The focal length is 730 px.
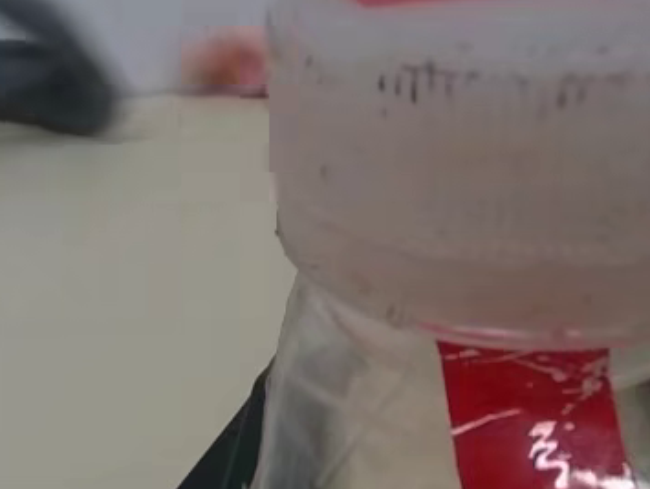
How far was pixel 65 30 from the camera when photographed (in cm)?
51.6

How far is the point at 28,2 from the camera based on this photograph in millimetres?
502

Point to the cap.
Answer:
(533, 127)

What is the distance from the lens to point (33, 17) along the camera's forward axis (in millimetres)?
505

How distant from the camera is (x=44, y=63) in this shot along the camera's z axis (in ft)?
1.735
